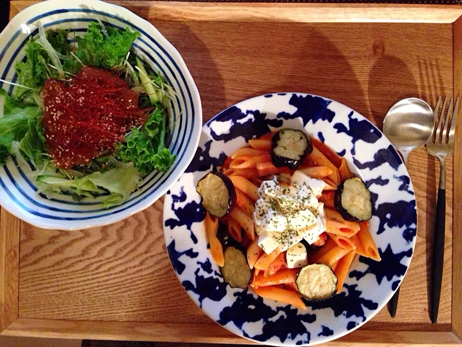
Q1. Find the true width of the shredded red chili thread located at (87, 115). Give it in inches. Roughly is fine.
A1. around 3 in

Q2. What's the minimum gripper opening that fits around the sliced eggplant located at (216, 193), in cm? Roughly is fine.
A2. around 3 cm

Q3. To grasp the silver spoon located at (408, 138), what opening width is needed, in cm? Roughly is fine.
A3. around 4 cm

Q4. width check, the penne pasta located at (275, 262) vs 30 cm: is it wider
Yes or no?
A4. no

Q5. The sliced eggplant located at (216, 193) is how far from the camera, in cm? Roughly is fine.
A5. around 41 cm

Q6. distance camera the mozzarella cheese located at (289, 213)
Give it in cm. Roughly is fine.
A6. around 41 cm

